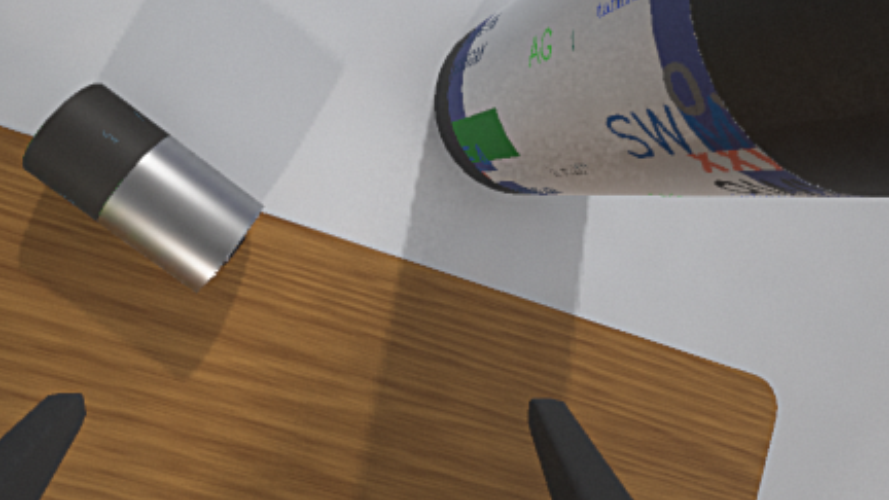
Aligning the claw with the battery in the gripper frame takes 0.05 m left and 0.02 m up.
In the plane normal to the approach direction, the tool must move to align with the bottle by 0.06 m right and 0.06 m up.
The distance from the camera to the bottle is 0.08 m.
